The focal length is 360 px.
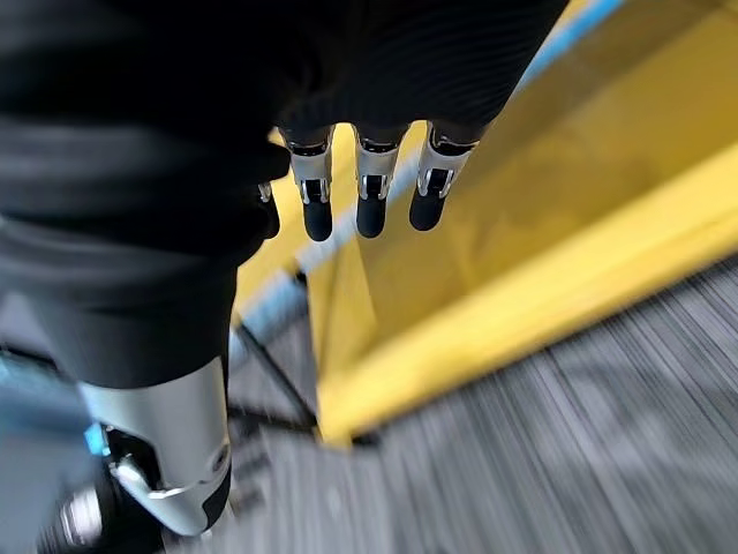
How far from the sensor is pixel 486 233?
627 millimetres

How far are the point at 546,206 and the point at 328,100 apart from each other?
590mm

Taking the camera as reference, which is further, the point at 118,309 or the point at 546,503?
the point at 546,503

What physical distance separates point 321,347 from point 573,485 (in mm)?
512

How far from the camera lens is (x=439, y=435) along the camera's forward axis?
2.237 feet

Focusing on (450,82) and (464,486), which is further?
(464,486)

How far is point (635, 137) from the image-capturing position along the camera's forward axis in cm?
50.9

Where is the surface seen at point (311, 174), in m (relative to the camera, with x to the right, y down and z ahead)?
(-0.017, -0.052, 0.159)

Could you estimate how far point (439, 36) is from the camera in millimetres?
69

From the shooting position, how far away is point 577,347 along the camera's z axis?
58.2 cm

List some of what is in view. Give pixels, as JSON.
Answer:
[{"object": "shelf", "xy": [542, 254]}]

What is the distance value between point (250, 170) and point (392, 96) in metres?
0.05

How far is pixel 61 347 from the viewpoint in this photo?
0.06 metres

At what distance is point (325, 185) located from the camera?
0.17 m

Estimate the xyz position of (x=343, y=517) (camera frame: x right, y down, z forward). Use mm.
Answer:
(-18, 468, 767)

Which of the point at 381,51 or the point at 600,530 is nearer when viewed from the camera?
the point at 381,51

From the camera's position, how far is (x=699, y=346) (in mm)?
490

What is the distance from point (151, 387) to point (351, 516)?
2.695ft
